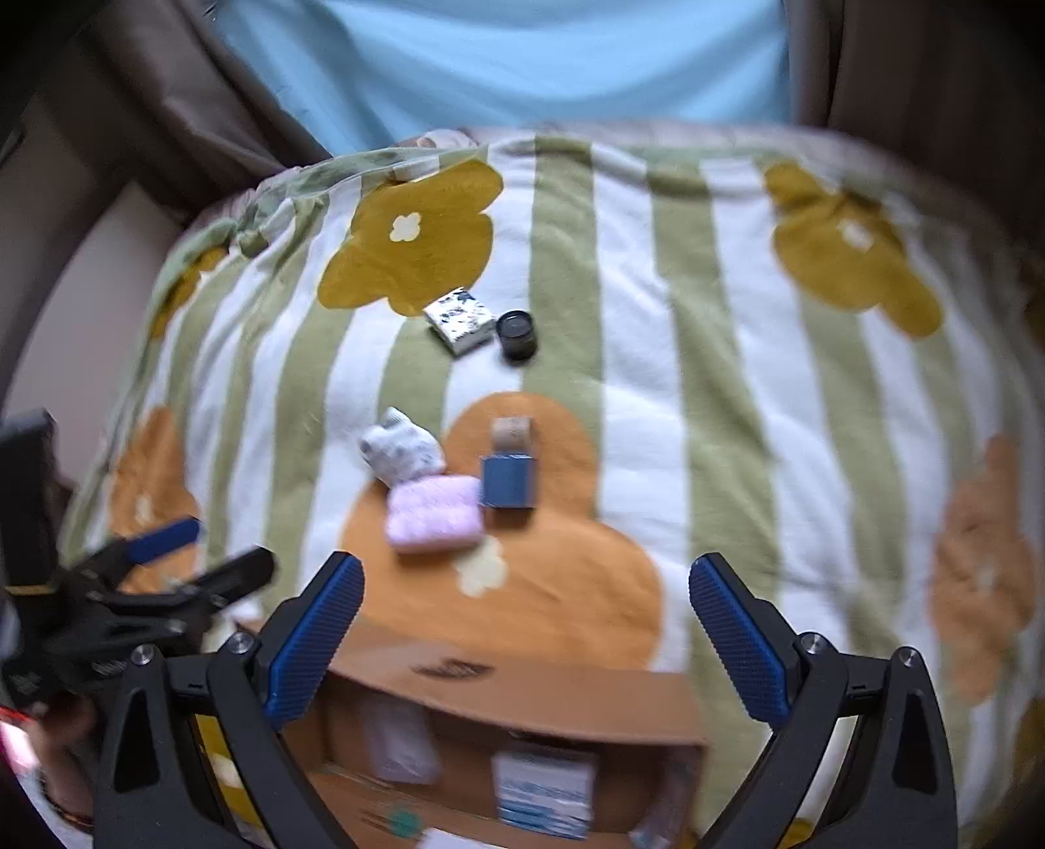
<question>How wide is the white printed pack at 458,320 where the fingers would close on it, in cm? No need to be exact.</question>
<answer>The width across the white printed pack at 458,320 works out to 5 cm.</answer>
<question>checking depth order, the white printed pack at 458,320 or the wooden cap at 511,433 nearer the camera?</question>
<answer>Out of the white printed pack at 458,320 and the wooden cap at 511,433, closest to the camera is the wooden cap.</answer>
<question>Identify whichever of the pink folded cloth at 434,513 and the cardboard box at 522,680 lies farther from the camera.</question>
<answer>For the pink folded cloth at 434,513 versus the cardboard box at 522,680, the deeper object is the pink folded cloth.</answer>
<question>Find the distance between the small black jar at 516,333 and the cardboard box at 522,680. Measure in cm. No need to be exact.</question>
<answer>The segment joining the small black jar at 516,333 and the cardboard box at 522,680 has a length of 27 cm.</answer>
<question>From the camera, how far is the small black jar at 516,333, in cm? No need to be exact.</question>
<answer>In this image, the depth of the small black jar at 516,333 is roughly 34 cm.</answer>
